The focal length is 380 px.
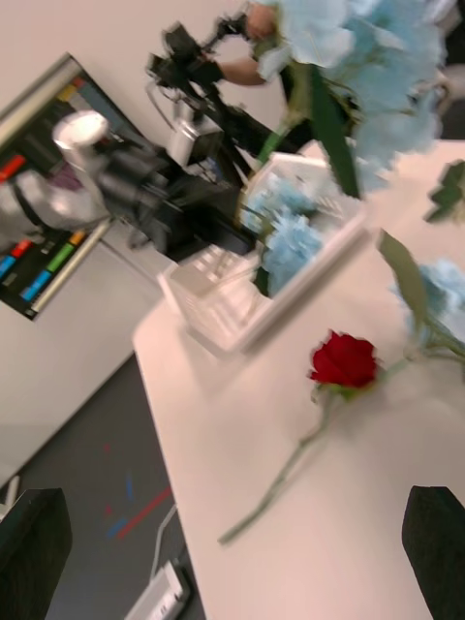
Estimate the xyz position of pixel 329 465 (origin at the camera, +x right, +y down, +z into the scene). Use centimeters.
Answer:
(12.0, 18.0, 44.3)

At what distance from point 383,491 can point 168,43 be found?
3.107ft

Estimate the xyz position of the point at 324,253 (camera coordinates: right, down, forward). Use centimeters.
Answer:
(15.7, -9.5, 62.1)

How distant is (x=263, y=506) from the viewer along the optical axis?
468 mm

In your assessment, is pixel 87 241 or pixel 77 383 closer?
pixel 87 241

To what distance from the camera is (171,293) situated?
0.73 metres

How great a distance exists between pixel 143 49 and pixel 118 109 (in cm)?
36.2

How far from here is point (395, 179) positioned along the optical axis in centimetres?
66.9

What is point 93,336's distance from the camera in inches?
99.30

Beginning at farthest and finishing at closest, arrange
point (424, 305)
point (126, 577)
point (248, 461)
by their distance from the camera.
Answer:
point (126, 577)
point (248, 461)
point (424, 305)

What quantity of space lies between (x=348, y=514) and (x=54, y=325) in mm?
2326

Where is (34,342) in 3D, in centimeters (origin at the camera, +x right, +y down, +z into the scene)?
(-120.9, 19.5, 237.2)

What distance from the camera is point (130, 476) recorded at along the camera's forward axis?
193.6cm

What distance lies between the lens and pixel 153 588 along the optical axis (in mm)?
1339

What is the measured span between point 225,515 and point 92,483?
1911 mm

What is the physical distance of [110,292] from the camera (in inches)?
95.47

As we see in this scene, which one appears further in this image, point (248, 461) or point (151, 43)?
point (151, 43)

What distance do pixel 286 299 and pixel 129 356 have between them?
7.355 feet

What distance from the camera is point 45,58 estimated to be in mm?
1836

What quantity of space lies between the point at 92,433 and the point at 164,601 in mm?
1342

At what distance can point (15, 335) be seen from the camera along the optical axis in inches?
90.63

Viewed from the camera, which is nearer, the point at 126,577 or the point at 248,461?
the point at 248,461

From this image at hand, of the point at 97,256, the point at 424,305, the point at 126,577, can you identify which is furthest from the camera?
the point at 97,256
